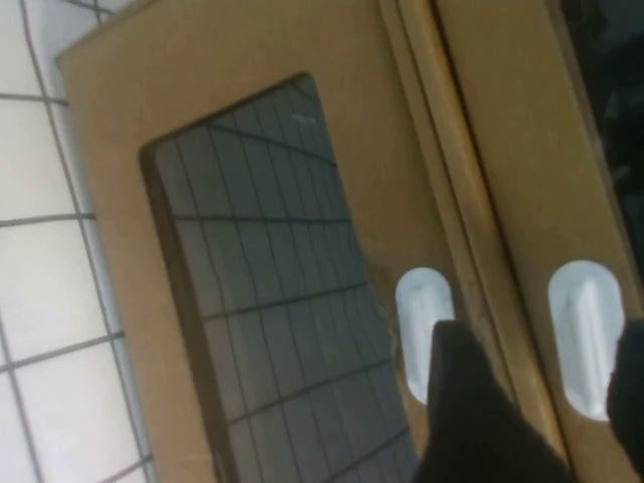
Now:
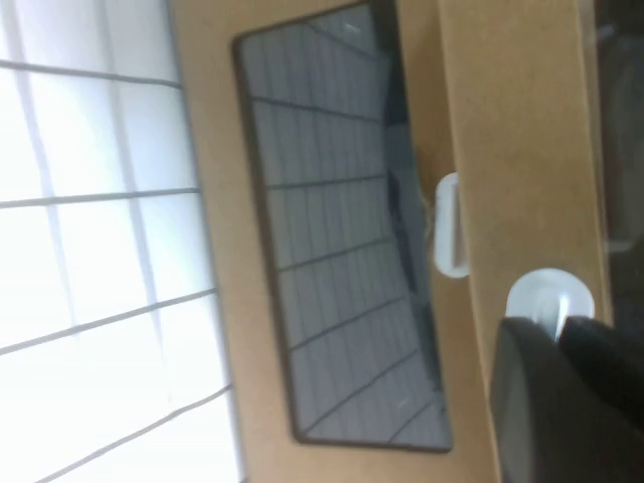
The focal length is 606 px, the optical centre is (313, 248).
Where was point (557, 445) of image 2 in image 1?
on the gripper
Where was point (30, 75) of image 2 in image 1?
out of view
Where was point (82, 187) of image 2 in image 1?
out of view
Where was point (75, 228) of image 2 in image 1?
out of view
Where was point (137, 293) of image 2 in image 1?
out of view
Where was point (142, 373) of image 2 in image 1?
out of view
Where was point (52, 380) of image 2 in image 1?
out of view
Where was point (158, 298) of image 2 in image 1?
out of view
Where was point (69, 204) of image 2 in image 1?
out of view
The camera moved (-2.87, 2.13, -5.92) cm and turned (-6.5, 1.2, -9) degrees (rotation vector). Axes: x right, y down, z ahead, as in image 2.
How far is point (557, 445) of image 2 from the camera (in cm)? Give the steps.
Match in image 1: it moves with the camera, so can't triangulate
Depth by eye ≈ 6.7 cm
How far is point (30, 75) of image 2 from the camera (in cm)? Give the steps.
Match in image 1: out of view, so can't triangulate
Depth by eye ≈ 23.3 cm
